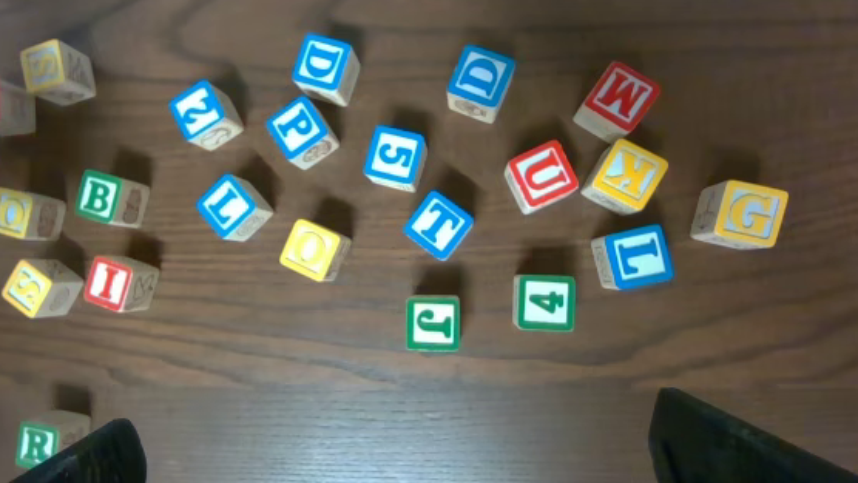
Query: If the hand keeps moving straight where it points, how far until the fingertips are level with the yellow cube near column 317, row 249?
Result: 20.3 centimetres.
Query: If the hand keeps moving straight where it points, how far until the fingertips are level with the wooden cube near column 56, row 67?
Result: 28.1 centimetres.
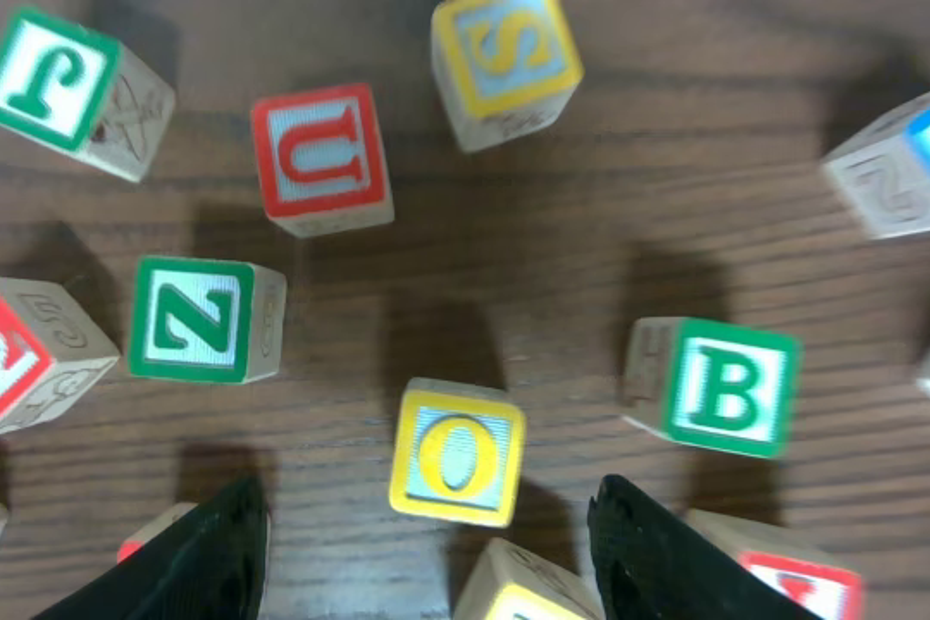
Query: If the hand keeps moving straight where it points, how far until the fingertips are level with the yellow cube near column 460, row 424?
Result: 3.7 centimetres.
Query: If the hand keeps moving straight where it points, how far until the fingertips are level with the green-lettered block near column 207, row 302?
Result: 5.2 centimetres.
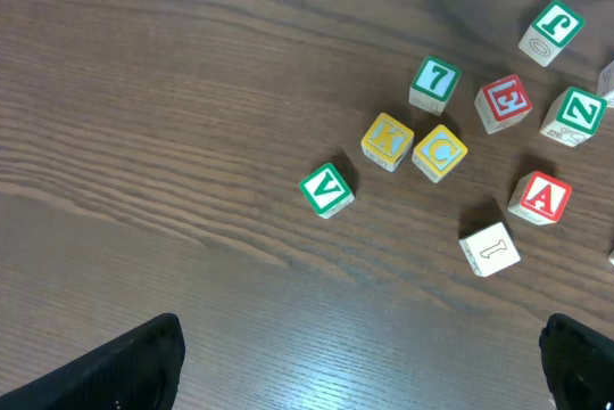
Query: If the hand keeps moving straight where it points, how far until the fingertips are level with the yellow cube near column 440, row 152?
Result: 19.2 centimetres.
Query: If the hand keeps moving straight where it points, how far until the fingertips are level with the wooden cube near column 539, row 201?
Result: 16.7 centimetres.
